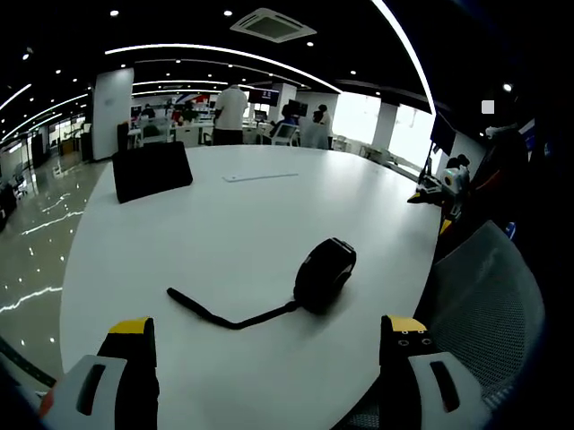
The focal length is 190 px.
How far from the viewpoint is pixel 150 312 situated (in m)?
0.183

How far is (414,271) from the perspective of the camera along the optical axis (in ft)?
1.073

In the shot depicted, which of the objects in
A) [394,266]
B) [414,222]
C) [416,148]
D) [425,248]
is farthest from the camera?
[416,148]

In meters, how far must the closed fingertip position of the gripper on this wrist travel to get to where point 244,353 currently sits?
0.106

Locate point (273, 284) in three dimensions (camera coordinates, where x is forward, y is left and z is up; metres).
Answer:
(0.264, 0.004, -0.083)

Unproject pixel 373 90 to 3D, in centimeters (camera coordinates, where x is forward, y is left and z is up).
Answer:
(422.8, -299.8, 418.3)

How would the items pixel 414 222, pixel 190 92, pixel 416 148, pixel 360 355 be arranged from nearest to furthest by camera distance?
pixel 360 355
pixel 414 222
pixel 416 148
pixel 190 92

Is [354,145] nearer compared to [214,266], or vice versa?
[214,266]

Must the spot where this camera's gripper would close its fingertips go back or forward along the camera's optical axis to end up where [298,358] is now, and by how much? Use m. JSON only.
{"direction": "forward", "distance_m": 0.060}

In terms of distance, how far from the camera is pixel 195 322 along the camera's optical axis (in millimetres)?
191

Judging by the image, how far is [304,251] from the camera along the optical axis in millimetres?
338

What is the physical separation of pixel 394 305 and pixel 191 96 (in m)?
7.260

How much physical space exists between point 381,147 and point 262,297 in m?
5.936

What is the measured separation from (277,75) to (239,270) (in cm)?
641.9

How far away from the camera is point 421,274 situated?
0.322 meters

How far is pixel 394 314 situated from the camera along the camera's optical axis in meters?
0.234

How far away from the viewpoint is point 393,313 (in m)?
0.236

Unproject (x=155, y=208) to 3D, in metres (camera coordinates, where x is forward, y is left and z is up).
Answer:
(0.375, 0.277, 0.041)

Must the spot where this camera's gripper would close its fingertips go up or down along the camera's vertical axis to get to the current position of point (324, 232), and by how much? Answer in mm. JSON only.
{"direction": "up", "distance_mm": 45}

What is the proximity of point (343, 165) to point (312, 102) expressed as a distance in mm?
6529

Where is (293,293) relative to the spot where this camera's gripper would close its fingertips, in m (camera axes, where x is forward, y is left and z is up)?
(0.130, -0.019, -0.032)

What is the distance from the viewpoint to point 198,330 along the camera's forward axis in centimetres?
18.4

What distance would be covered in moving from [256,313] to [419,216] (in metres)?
0.747

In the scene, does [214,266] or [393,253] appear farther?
[393,253]

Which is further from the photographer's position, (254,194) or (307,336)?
(254,194)

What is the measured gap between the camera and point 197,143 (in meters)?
2.906

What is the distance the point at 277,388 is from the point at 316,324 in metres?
0.097
